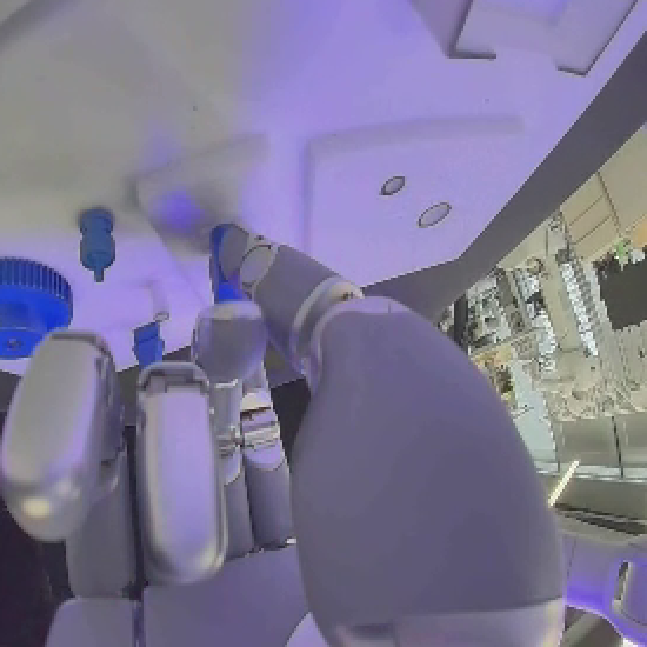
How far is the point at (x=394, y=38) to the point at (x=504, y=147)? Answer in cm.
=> 9.3
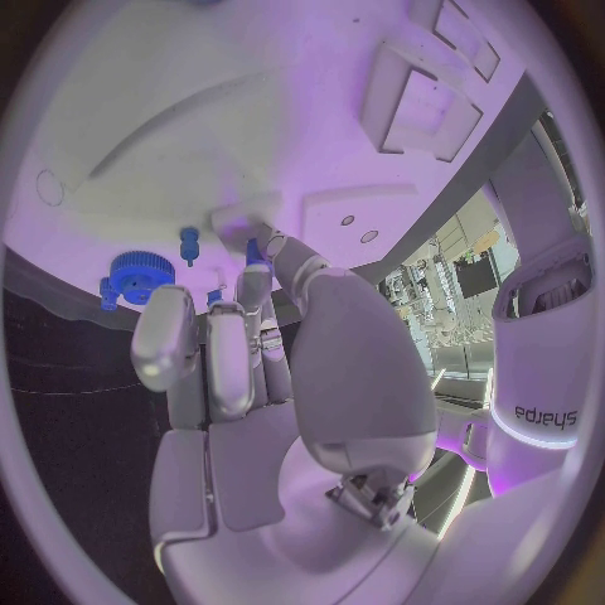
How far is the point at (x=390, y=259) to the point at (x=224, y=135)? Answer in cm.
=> 33.0
